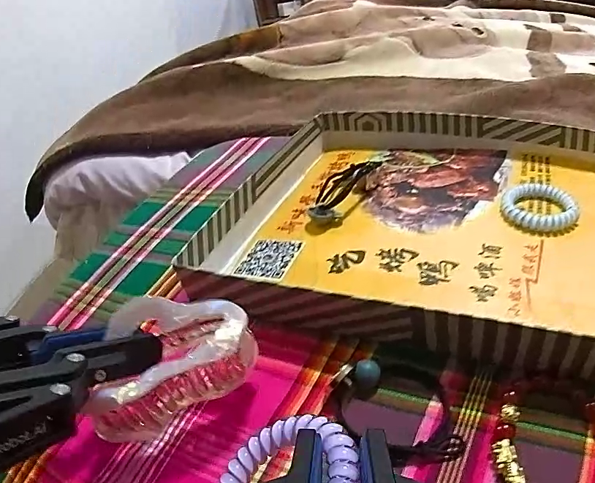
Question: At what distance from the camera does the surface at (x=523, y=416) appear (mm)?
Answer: Approximately 170 millimeters.

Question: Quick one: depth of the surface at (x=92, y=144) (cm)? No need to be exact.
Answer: Looks like 64 centimeters.

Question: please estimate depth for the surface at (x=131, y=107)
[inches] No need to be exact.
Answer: Depth: 28 inches.

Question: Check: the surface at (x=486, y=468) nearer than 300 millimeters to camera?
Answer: Yes

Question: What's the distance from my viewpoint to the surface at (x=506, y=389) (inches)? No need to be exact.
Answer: The depth is 7 inches.

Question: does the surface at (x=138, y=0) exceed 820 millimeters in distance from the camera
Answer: Yes

